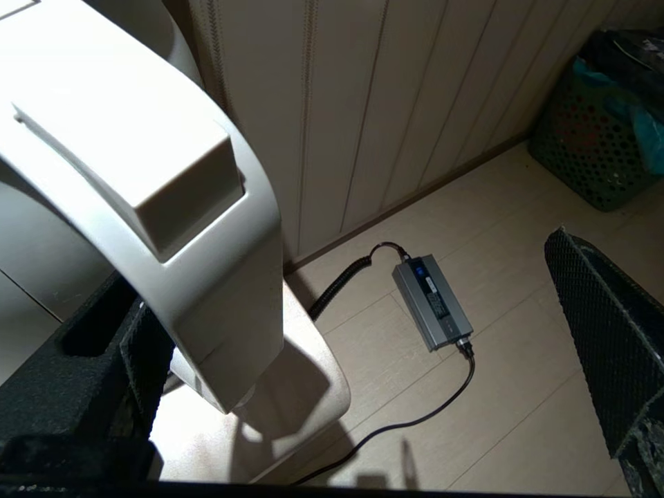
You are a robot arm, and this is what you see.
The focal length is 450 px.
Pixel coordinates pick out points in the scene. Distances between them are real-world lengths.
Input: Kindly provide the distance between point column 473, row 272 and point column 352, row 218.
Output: roughly 34.7 centimeters
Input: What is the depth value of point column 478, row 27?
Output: roughly 75.6 centimeters
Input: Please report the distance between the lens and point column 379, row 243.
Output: roughly 118.6 centimeters
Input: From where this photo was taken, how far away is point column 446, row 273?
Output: roughly 115.2 centimeters
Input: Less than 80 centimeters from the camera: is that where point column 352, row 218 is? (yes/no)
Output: no
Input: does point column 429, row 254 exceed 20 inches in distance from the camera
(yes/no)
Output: yes
